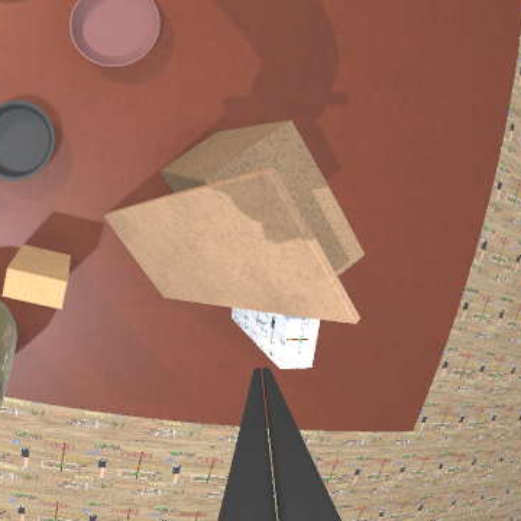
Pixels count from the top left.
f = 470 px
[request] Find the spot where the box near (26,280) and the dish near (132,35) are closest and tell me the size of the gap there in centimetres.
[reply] 17.8
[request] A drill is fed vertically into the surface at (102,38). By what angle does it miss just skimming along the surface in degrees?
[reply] 90
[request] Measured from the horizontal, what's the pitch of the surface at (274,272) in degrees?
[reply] 70
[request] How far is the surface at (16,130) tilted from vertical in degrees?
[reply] 90
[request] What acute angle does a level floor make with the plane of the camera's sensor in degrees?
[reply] 24
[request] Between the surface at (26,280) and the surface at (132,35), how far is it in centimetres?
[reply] 24.4
